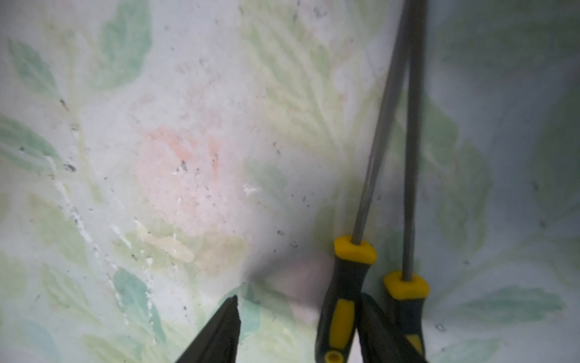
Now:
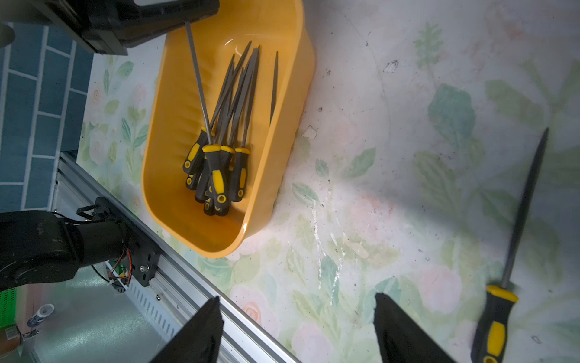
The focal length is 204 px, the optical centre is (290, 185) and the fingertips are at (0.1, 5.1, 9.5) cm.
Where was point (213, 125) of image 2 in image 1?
out of view
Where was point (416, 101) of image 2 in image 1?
out of view
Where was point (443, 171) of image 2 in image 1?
[307, 53]
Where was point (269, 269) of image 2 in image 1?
[22, 311]
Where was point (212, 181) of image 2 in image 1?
out of view
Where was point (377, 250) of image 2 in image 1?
[207, 244]
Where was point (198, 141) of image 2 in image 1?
out of view
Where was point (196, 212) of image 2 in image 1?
out of view
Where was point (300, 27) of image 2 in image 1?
out of view
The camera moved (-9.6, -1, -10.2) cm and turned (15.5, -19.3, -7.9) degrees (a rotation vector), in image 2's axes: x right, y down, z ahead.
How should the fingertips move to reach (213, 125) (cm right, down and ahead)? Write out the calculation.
In image 1: out of view, so can't triangulate
Estimated depth ≈ 27.0 cm
Right of the camera ≈ -10.2 cm
Down from the camera ≈ -7.4 cm
From the fingertips = (right, down, depth) − fingertips = (-10.2, -7.4, 27.0) − (0.1, 5.1, 9.5) = (-10.3, -12.5, 17.5) cm
Between the fingers? no
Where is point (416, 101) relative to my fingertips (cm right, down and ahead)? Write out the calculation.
In image 1: out of view, so can't triangulate
Estimated depth ≈ 18.3 cm
Right of the camera ≈ 11.4 cm
Down from the camera ≈ -7.1 cm
From the fingertips = (right, down, depth) − fingertips = (11.4, -7.1, 18.3) − (0.1, 5.1, 9.5) = (11.3, -12.2, 8.8) cm
Between the fingers? no
